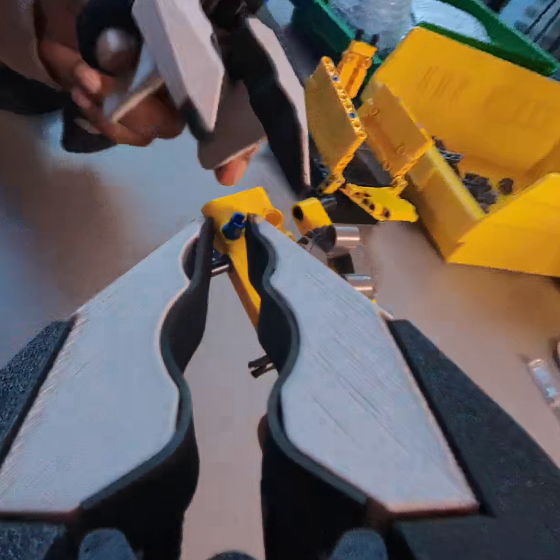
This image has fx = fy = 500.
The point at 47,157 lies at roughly 11 inches from the camera.
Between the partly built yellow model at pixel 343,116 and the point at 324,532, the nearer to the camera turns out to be the point at 324,532.
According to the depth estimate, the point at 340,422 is 3 inches from the camera.
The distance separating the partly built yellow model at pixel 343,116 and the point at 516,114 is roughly 13 inches.
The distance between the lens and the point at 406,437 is 3 inches.
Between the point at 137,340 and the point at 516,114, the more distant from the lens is the point at 516,114.
